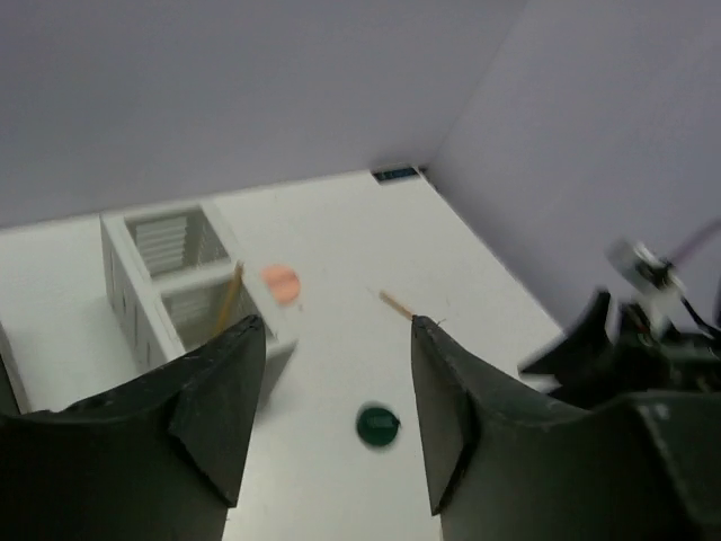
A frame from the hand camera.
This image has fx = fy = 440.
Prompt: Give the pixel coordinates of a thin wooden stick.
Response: (229, 299)

